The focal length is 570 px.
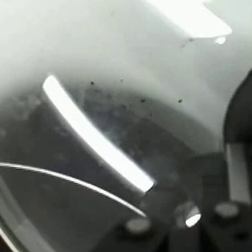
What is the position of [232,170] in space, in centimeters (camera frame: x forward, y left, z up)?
(14.6, -2.7, -1.2)

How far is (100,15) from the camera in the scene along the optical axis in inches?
14.63

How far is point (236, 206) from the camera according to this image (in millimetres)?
124

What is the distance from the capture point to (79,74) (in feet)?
1.300

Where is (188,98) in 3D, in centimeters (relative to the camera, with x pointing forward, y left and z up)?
(38.1, -4.2, 1.8)

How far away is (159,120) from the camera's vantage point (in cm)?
39.6

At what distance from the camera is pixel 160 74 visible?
0.379m

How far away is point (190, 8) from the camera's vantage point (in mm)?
350

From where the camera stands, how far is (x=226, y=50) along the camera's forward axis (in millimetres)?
356

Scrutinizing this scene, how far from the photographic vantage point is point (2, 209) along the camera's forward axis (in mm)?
224

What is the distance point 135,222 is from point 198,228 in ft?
0.054

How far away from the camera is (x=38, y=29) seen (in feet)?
1.279

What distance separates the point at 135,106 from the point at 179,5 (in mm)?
80

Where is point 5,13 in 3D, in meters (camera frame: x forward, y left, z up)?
(0.392, 0.076, 0.073)
